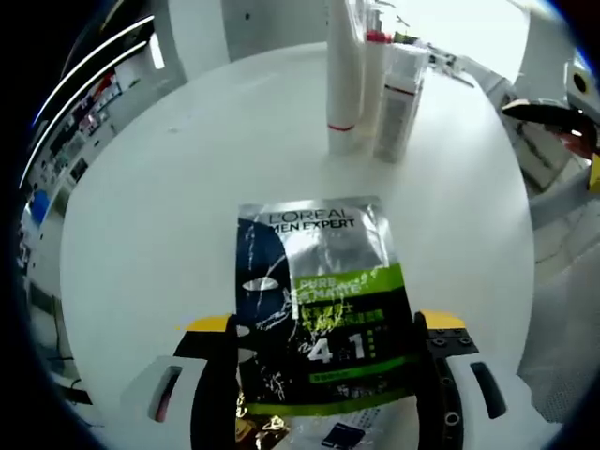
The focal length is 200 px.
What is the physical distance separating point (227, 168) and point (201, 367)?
0.192 meters

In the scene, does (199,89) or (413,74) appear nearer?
(413,74)

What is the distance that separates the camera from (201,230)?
15.4 cm

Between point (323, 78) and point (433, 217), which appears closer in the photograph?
point (433, 217)

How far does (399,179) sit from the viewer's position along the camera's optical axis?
0.589 ft

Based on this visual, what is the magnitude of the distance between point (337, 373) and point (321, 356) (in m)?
0.015

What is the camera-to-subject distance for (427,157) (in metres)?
0.200

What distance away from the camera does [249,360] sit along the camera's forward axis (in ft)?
0.333

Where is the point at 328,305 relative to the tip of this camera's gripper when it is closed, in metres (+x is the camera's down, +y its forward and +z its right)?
(-0.003, -0.004, 0.008)

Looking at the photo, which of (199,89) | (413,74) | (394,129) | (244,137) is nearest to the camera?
(413,74)

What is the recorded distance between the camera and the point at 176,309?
0.118 meters

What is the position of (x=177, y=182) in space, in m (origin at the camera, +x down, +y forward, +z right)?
(-0.058, 0.189, -0.170)

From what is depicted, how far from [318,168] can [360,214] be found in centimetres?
6.6

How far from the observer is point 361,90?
0.140 meters

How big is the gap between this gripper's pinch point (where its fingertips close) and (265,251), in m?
0.053

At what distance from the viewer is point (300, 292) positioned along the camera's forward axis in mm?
125

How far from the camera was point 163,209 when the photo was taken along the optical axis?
169mm

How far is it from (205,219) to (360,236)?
0.135 meters

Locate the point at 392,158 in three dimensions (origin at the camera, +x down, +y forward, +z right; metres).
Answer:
(-0.074, 0.187, 0.075)

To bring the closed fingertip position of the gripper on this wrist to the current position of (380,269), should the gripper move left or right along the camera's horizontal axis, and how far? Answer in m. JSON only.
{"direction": "right", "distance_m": 0.045}

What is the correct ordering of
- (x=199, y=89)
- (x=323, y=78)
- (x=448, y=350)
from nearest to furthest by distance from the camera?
(x=448, y=350), (x=323, y=78), (x=199, y=89)

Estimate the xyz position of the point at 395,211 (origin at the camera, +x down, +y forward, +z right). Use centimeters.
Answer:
(-1.6, 16.0, 6.4)

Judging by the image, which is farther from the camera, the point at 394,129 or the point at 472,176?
the point at 472,176

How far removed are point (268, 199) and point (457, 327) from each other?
0.551 feet

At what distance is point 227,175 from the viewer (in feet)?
0.615

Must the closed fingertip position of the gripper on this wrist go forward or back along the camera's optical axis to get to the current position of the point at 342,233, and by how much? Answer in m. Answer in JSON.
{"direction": "forward", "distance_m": 0.022}

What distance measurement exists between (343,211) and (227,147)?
0.171 metres
